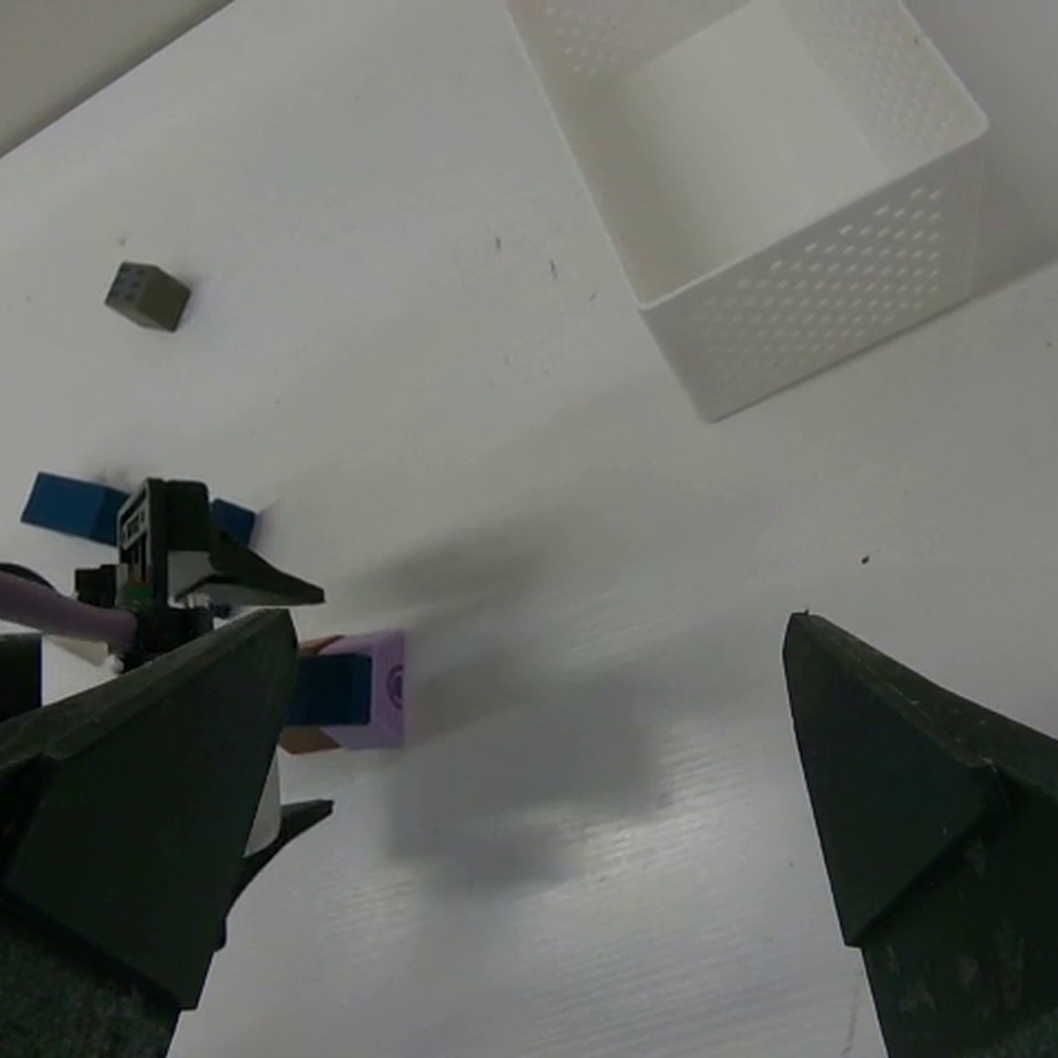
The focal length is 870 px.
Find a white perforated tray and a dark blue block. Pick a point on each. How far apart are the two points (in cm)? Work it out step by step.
White perforated tray: pixel (776, 153), depth ≈ 39.2 cm
Dark blue block: pixel (67, 505), depth ≈ 46.1 cm
Difference across the image ≈ 39.8 cm
Depth difference = 46.1 - 39.2 = 6.9 cm
Straight-line distance = sqrt(difference across the image^2 + depth difference^2) = sqrt(39.8^2 + 6.9^2) = 40.4 cm
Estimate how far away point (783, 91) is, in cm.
40.0
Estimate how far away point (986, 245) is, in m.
0.349
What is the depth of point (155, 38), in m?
0.592
